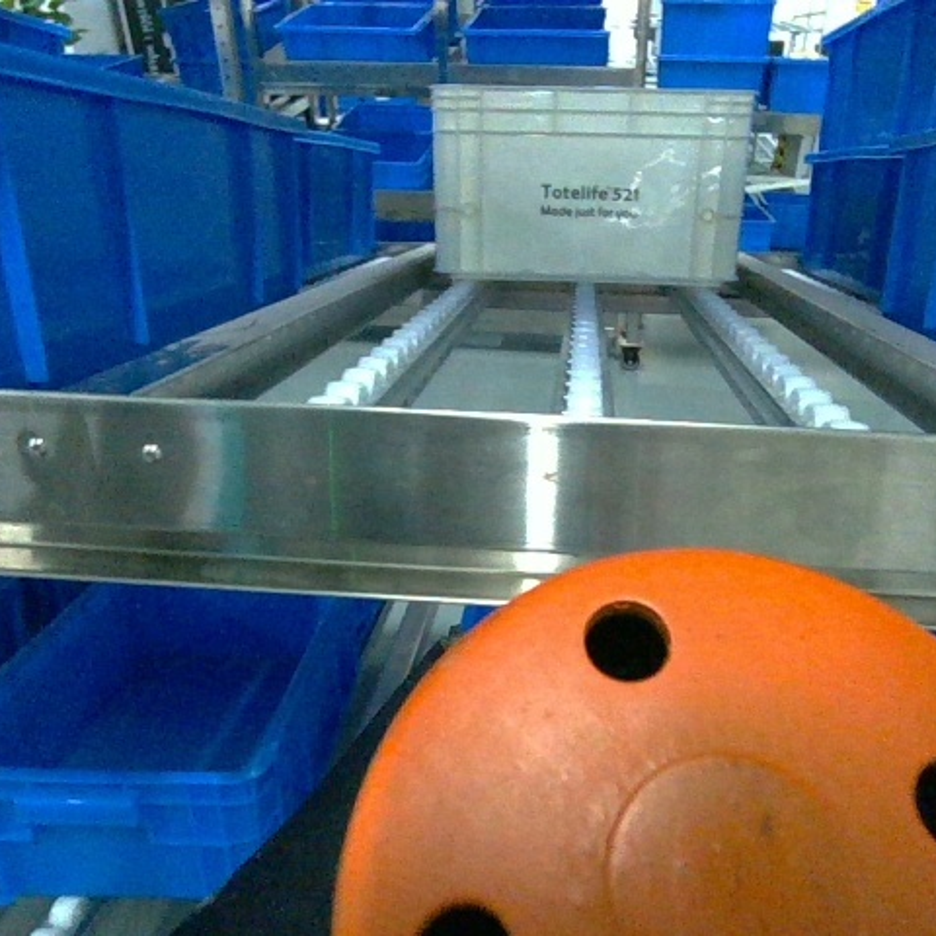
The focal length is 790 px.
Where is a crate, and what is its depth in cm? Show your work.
Location: (654, 160)
Edges: (435, 180), (741, 189)
Apparent size = √((741 − 435)² + (189 − 180)²) = 306 px
Physical size ≈ 37.4 cm
Distance = focal length × physical size / apparent size = 790 × 37.4 / 306 = 96.6 cm
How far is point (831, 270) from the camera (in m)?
1.103
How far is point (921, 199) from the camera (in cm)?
70.3
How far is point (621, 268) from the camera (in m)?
1.000
